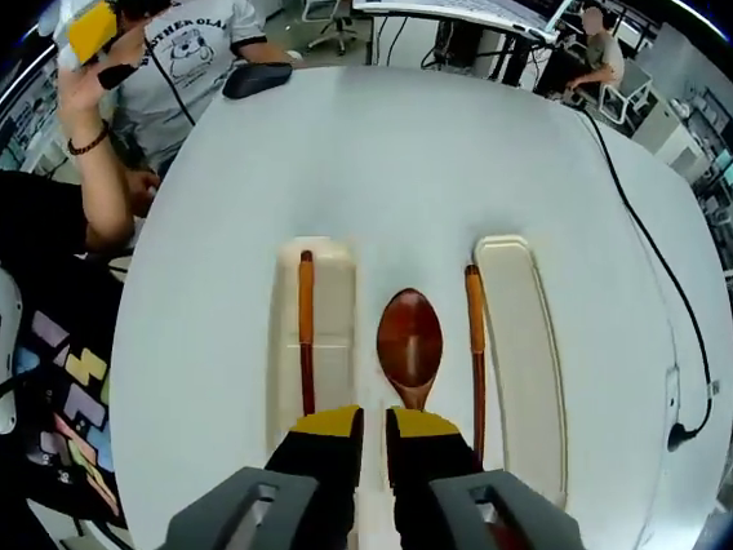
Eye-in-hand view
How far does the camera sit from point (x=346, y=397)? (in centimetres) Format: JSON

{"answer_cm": 15.2}

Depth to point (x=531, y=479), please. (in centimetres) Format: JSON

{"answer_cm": 12.5}

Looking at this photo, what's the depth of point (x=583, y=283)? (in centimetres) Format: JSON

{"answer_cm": 18.4}

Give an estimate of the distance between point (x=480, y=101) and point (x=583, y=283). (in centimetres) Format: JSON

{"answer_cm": 25.7}

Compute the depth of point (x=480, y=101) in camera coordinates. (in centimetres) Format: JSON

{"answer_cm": 27.9}

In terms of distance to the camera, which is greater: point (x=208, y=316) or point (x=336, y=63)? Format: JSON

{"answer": "point (x=336, y=63)"}

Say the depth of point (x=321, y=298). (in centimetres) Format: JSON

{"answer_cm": 17.5}

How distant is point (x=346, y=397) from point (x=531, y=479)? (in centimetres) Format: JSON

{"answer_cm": 15.0}

